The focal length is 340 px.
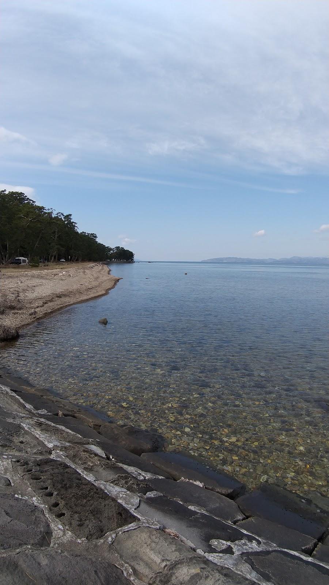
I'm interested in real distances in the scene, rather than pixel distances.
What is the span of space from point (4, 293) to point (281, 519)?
99.7 ft

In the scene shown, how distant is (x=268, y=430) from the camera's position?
964 cm

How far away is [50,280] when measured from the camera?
50406 millimetres

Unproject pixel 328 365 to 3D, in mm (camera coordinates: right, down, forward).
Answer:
(7632, 3419, 15859)

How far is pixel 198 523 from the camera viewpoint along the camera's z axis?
5.05 m

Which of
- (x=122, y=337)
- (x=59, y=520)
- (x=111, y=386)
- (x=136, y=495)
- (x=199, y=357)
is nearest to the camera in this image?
(x=59, y=520)

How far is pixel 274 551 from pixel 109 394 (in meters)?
8.26

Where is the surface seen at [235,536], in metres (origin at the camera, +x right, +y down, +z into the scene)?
(1.04, 3.57, 4.98)

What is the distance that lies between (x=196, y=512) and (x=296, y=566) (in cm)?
160

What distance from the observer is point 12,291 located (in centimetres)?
3353

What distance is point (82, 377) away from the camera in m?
14.0

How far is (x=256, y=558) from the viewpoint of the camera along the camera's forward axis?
4.45 m

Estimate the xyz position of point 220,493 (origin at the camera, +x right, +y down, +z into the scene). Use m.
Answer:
(1.11, 3.97, 6.73)

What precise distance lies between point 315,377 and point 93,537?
12.2 meters

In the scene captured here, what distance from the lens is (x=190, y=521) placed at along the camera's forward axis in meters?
5.08

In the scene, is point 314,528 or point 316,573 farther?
point 314,528

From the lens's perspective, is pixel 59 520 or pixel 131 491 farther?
pixel 131 491

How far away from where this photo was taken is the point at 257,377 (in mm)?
14203

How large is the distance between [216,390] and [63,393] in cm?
564

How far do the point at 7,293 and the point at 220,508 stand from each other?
30781mm

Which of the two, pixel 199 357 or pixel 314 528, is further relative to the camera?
pixel 199 357

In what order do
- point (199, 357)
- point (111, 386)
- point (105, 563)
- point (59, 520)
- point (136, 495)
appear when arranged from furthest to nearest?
point (199, 357)
point (111, 386)
point (136, 495)
point (59, 520)
point (105, 563)

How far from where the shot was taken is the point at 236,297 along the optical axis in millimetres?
47781
